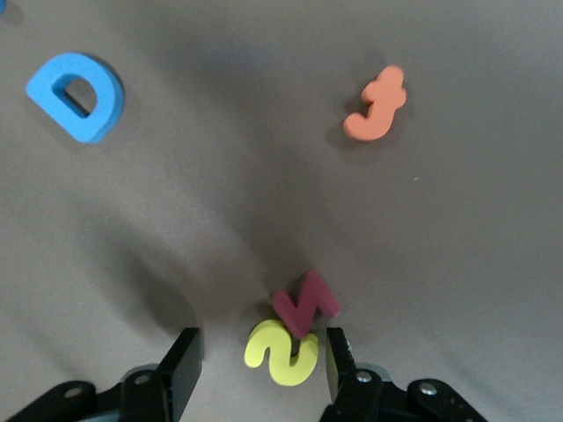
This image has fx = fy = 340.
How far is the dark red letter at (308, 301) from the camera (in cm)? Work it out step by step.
True size ≈ 2.5 cm
Endpoints: (282, 319), (328, 288)
Size in pixels = √((328 - 282)² + (319 - 288)²) = 55 px
Depth = focal length × true size / size in pixels = 340 × 2.5 / 55 = 15.5 cm
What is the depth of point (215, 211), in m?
0.149
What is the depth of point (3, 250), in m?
0.149
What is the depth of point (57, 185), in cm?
14.6
